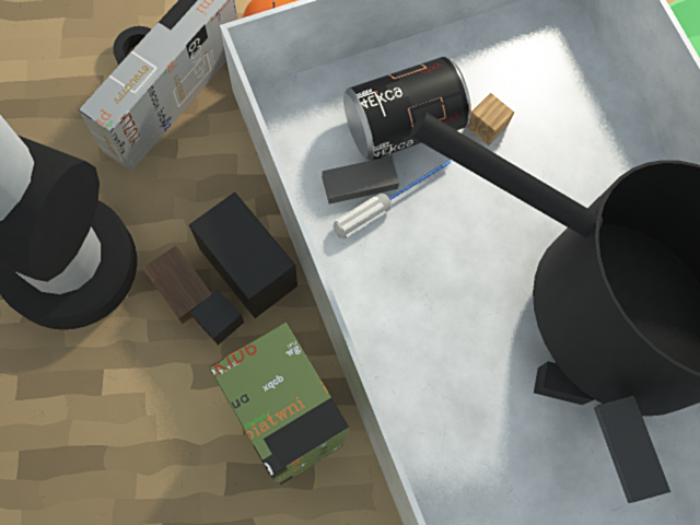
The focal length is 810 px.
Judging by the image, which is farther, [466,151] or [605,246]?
[605,246]

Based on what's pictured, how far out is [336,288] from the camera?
2.577ft

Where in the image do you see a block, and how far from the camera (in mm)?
(631, 450), 658 mm

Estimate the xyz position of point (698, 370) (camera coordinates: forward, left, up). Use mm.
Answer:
(753, -324, -100)

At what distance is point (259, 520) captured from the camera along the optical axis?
28.43 inches

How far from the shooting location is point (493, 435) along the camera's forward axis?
749mm

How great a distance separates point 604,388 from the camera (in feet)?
2.28

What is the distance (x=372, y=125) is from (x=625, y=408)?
13.30 inches

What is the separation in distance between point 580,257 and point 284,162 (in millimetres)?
316

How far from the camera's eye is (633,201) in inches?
29.88

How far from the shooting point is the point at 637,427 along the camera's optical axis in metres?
0.66

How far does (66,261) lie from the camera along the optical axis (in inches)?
25.10

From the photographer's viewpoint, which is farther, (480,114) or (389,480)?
(480,114)

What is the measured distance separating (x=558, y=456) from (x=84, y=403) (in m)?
0.44

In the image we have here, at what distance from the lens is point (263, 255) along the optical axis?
2.364 feet

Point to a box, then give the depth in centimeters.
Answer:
(245, 254), 72.0 centimeters

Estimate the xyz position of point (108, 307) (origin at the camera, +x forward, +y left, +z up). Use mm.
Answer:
(755, 225, -42)

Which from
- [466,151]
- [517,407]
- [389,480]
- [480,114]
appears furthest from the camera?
[480,114]

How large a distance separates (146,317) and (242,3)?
359 millimetres
